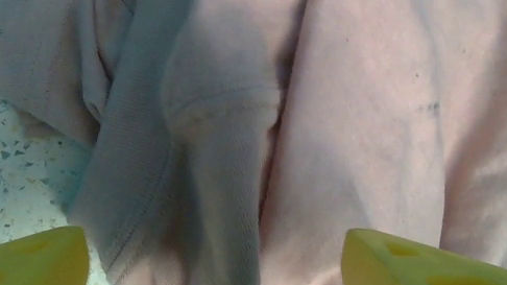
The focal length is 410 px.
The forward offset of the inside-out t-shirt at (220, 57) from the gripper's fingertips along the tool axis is 34 mm.
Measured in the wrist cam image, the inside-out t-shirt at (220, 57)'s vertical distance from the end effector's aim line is 33 mm up.
